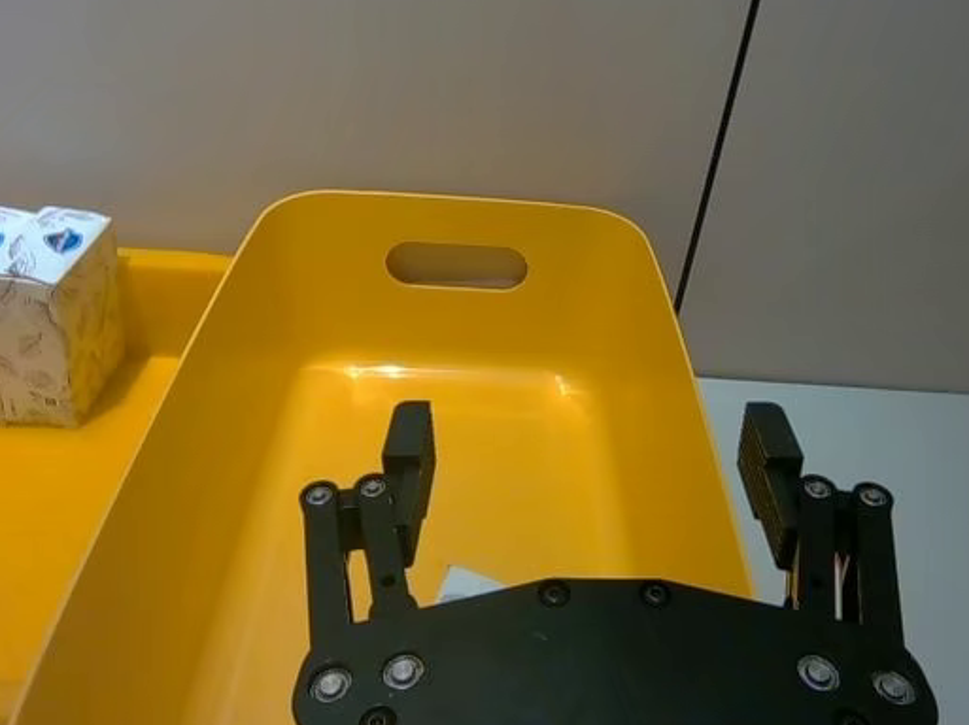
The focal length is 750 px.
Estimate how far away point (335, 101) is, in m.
0.38
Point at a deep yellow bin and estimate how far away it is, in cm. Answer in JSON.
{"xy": [575, 471], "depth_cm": 41.3}
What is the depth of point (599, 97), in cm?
37.7
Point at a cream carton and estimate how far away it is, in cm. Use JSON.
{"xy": [51, 304], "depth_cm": 34.2}
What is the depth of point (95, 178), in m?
0.40
